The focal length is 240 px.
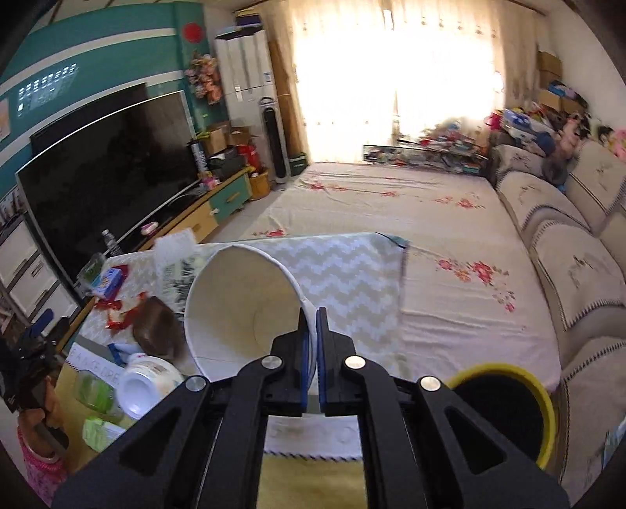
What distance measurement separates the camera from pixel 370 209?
1492 mm

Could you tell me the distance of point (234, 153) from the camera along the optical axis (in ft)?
6.429

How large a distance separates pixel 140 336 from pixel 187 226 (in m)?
1.475

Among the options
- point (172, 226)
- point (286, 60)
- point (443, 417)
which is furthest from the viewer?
point (286, 60)

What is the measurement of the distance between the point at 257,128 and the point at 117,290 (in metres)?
2.193

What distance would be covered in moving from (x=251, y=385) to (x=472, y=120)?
278.3 centimetres

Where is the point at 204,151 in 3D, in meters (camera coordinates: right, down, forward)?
(-0.911, -0.895, 1.772)

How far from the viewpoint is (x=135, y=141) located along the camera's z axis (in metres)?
1.230

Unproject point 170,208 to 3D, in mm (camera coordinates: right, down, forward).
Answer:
(-1034, -353, 1540)

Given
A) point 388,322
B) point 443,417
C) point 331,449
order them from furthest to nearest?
point 388,322
point 331,449
point 443,417

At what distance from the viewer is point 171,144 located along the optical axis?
1.531 metres

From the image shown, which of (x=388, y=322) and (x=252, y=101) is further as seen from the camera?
(x=252, y=101)

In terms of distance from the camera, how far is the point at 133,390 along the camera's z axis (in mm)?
164

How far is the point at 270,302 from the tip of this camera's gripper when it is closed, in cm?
2.7

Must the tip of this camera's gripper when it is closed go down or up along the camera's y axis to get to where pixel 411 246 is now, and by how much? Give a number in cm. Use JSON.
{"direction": "up", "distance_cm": 8.7}

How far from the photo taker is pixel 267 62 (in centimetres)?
181.0

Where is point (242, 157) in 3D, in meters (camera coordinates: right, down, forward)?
(-0.627, -0.908, 2.028)

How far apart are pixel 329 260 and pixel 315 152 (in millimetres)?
2612

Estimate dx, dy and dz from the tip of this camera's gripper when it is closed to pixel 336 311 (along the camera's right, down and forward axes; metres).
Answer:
(0.032, 0.034, 0.174)

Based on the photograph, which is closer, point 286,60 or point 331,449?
point 331,449

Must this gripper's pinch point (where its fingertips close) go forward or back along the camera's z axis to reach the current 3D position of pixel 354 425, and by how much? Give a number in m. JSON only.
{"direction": "forward", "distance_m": 0.064}

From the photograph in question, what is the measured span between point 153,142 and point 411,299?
6.414 feet

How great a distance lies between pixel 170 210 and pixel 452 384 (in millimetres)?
1825

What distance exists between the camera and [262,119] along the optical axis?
205.1cm

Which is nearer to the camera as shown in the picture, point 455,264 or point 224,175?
point 455,264

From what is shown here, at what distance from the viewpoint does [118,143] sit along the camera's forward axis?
109.8 cm

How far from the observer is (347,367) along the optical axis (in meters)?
0.070
